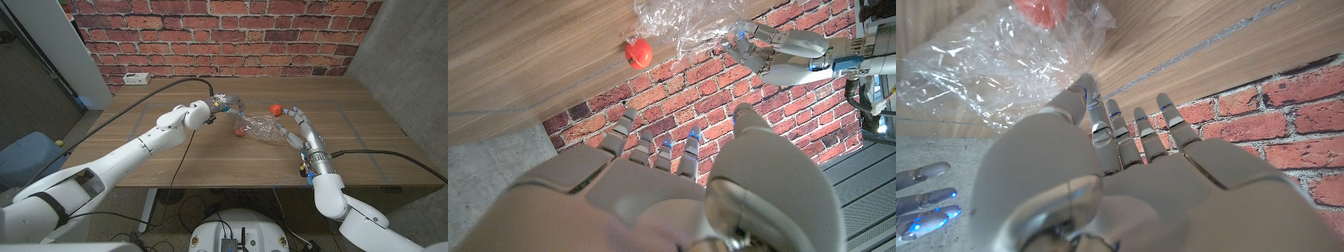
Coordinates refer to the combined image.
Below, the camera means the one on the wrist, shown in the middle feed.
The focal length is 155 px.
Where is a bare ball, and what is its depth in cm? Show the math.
Position in the image: (637, 52)
Edge pixels: (626, 60), (651, 48)
Apparent size = sqrt((651 - 626)**2 + (60 - 48)**2) = 28 px
Real size ~ 5.7 cm
Depth = focal length * real size / apparent size = 155 * 5.7 / 28 = 31.6 cm
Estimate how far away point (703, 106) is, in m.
0.746
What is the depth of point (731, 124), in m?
0.783
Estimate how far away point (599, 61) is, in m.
0.360
